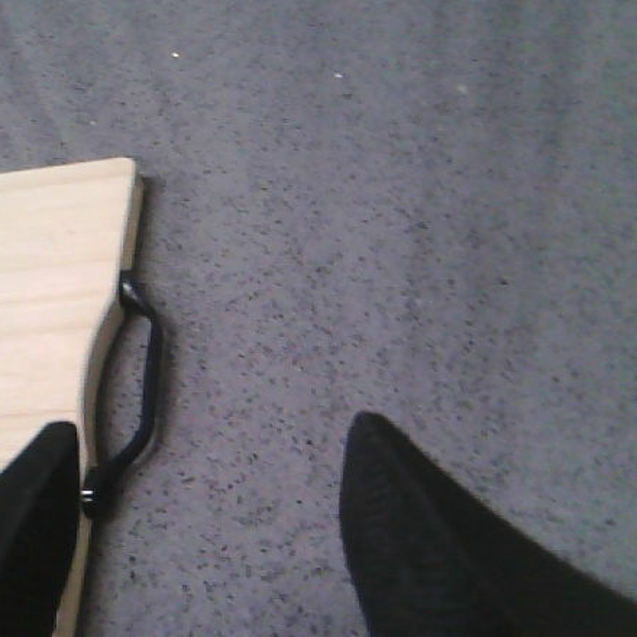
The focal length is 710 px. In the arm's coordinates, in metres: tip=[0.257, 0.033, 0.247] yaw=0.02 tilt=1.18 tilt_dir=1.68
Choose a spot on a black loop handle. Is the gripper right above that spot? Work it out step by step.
Black loop handle: pixel (103, 477)
Spot straight below the gripper: below the image
Error right in the image ≈ -0.068 m
Error up in the image ≈ 0.072 m
Image right, in the arm's axes = (cos(yaw), sin(yaw)) = (cos(0.02), sin(0.02)) = (1.000, 0.020)
Image up, in the arm's axes = (-sin(yaw), cos(yaw)) = (-0.020, 1.000)
Move = error right * image right + error up * image up = -0.068 * (1.000, 0.020) + 0.072 * (-0.020, 1.000) = (-0.069, 0.071) m
Target = tip + move = (0.257, 0.033) + (-0.069, 0.071) = (0.188, 0.104) m
Distance to move = sqrt((-0.069)^2 + 0.071^2) = 0.099 m
Lined up (within 0.02 m)? 0.099 >= 0.02, so no
